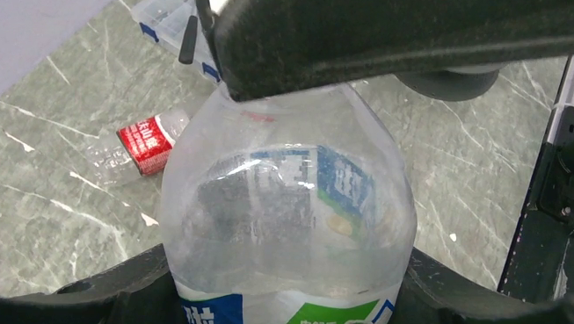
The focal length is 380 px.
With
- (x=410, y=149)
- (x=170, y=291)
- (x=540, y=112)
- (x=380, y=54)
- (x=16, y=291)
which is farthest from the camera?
(x=540, y=112)

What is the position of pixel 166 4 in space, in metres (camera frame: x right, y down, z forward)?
(-0.178, -0.234, 0.586)

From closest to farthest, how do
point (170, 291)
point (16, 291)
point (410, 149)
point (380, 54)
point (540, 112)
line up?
point (380, 54), point (170, 291), point (16, 291), point (410, 149), point (540, 112)

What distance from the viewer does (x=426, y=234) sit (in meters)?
0.477

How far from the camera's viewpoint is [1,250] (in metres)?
0.455

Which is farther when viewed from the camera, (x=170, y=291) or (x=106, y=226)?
(x=106, y=226)

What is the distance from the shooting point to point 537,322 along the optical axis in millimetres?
39

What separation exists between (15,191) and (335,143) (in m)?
0.538

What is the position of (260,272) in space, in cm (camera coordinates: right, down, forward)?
(-0.5, 2.3, 7.9)

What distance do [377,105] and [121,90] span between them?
372 millimetres

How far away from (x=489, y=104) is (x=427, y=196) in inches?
7.92

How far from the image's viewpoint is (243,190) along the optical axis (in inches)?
2.94

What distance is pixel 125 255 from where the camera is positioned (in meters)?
0.456

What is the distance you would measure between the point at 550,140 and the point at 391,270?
0.599 m

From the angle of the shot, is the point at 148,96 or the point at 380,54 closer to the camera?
the point at 380,54

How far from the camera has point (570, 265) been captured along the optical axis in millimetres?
458

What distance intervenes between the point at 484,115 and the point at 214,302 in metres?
0.588

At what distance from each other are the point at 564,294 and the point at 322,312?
51.1 cm

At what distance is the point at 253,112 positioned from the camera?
80 mm

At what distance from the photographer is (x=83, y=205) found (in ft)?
1.584

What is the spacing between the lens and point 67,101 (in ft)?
1.806

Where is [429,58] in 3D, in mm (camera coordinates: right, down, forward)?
(24, -17, 62)

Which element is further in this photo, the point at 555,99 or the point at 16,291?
the point at 555,99
